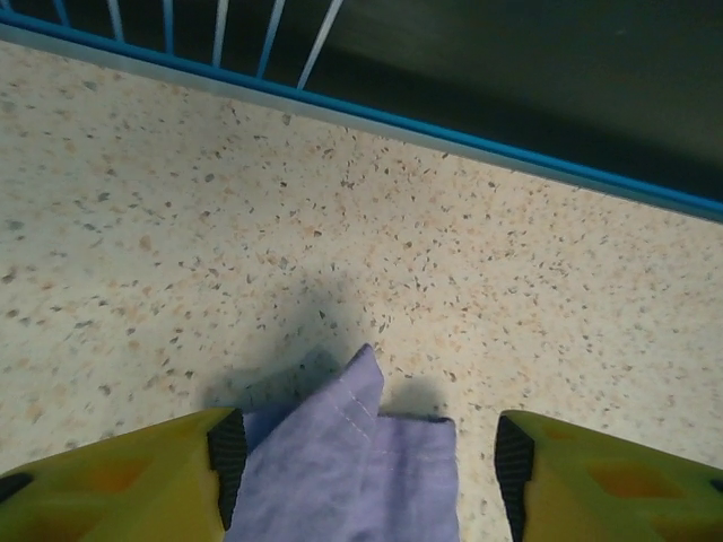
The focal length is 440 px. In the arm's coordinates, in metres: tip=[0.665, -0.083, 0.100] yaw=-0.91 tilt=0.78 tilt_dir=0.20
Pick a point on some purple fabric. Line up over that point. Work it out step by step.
Purple fabric: pixel (337, 471)
Going straight down, the gripper lands at: (302, 408)
Gap right in the image ≈ 0.013 m
Gap up in the image ≈ -0.021 m
Image right, in the arm's axes = (cos(yaw), sin(yaw)) = (cos(-0.91), sin(-0.91)) = (0.614, -0.790)
Image up, in the arm's axes = (-sin(yaw), cos(yaw)) = (0.790, 0.614)
Move = gap right × image right + gap up × image up = 0.013 × (0.614, -0.790) + (-0.021) × (0.790, 0.614) = (-0.009, -0.023) m
New position = tip + move = (0.665, -0.083) + (-0.009, -0.023) = (0.656, -0.106) m
Distance to move = √((-0.009)² + (-0.023)²) = 0.025 m
Lined up already (within 0.02 m)? 0.025 ≥ 0.02, so no
